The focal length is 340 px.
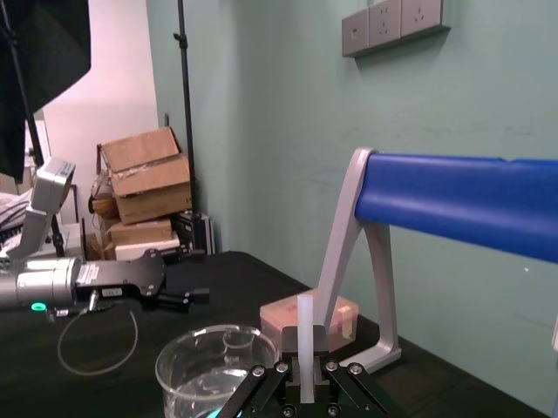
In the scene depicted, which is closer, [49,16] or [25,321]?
[25,321]

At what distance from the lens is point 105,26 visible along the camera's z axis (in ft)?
7.303

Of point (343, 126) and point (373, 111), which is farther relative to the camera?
point (343, 126)

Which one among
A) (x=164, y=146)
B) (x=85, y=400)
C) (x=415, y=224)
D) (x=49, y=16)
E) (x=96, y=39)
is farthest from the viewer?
(x=96, y=39)

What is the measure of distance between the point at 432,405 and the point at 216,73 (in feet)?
4.941

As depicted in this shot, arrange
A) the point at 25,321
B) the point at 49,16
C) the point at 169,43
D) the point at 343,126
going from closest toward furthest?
the point at 25,321 → the point at 343,126 → the point at 49,16 → the point at 169,43

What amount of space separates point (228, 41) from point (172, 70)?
2.756ft

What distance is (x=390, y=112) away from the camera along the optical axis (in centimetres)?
78.2

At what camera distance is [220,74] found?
150.7cm

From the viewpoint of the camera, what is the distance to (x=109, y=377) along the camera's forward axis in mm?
422

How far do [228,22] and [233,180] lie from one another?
0.648 m

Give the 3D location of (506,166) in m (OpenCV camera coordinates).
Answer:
(0.165, -0.035, 0.251)

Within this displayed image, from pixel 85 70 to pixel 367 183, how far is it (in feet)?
3.726

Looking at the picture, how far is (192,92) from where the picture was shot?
5.999 feet

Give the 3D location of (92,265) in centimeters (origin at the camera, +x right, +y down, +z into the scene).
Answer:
(-22.9, 6.1, 41.2)

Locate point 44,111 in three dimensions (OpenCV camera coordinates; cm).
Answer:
(-150.6, -65.2, 215.6)

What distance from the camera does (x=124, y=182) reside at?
1.688 meters

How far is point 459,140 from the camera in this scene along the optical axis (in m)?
0.657

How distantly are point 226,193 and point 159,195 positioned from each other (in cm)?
40.5

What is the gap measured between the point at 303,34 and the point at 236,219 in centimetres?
83.9

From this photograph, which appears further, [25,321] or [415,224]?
[25,321]

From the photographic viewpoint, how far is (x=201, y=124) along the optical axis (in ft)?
5.810

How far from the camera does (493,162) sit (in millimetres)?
260
